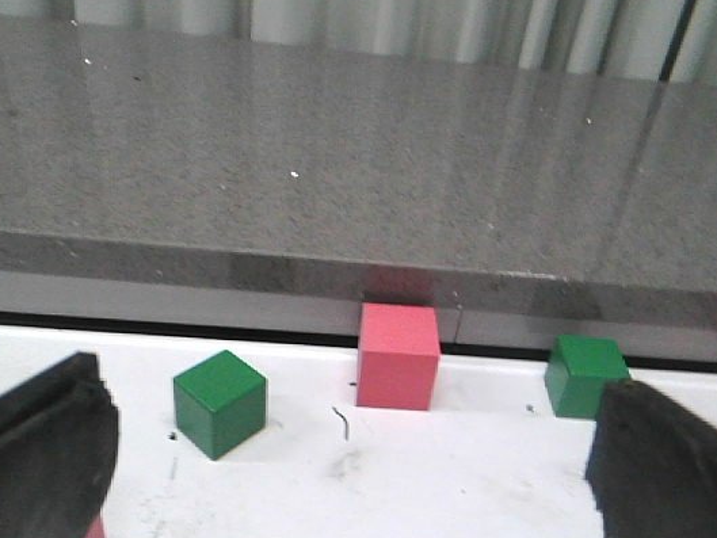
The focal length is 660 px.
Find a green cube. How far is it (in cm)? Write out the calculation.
Pixel: (220, 396)
Edges: (179, 429), (259, 376)
Span in pixels = √((259 - 179)² + (429 - 376)²) = 96 px
Physical span ≈ 7.1 cm
Depth = focal length · physical span / span in pixels = 660 · 7.1 / 96 = 48.8 cm
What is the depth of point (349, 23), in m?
1.072
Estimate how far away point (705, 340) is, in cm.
58.0
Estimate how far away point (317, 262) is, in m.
0.533
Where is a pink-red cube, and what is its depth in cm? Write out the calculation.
Pixel: (400, 348)
Edges: (396, 407), (402, 305)
Span in pixels = √((402 - 396)² + (407 - 305)²) = 102 px
Physical span ≈ 8.0 cm
Depth = focal length · physical span / span in pixels = 660 · 8.0 / 102 = 51.8 cm
